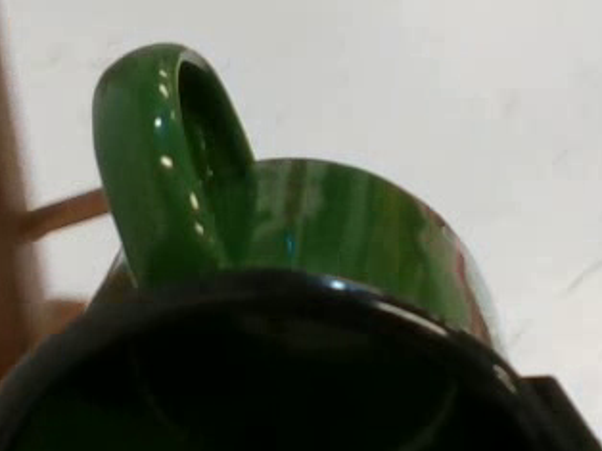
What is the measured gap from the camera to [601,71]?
2.207 ft

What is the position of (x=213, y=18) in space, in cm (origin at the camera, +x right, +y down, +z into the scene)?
(-5.3, -12.6, 70.7)

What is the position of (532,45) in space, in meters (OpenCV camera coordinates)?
(0.138, -0.107, 0.692)

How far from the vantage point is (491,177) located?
60.2 cm

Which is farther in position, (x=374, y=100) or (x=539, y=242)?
(x=374, y=100)

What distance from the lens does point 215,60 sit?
2.214ft

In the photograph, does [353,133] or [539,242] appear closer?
[539,242]

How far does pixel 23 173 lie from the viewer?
357 millimetres

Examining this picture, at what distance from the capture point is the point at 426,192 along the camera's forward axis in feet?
1.948

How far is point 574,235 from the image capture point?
1.873ft

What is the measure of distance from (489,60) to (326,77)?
0.320ft

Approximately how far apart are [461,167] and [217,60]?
16.3 centimetres

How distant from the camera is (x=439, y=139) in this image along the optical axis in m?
0.624

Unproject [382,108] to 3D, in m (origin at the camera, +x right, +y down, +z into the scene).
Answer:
(0.045, -0.065, 0.644)

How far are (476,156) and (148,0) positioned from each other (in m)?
0.238

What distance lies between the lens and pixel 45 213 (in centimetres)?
35.8

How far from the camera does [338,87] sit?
65.7 centimetres

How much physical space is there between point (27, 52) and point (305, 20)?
16.6 cm

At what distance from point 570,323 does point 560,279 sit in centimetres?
2.9

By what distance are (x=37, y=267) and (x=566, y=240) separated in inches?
11.25
